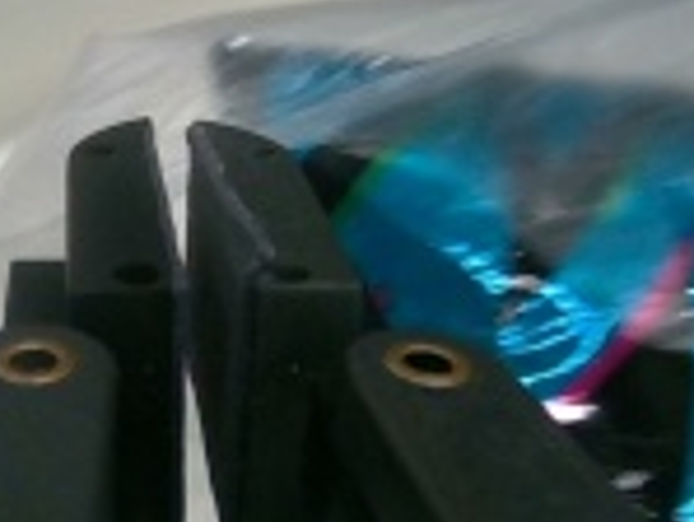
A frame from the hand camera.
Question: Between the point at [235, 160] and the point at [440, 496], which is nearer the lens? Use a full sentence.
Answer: Measured from the camera, the closer of the point at [440, 496] and the point at [235, 160] is the point at [440, 496].

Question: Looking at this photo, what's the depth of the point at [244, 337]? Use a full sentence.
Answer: The z-distance from the camera to the point at [244, 337] is 8.5 cm.

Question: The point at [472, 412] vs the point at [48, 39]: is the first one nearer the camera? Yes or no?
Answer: Yes.

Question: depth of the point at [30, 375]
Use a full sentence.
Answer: The distance between the lens and the point at [30, 375] is 7.3 cm.

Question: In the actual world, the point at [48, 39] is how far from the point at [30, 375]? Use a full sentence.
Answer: Measured in 3D, the distance from the point at [48, 39] to the point at [30, 375] is 25.4 cm.

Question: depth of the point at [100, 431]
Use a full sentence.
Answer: The depth of the point at [100, 431] is 6.7 cm.

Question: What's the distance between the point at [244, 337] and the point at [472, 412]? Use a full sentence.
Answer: A string stretched from the point at [244, 337] to the point at [472, 412] would measure 2.0 cm.

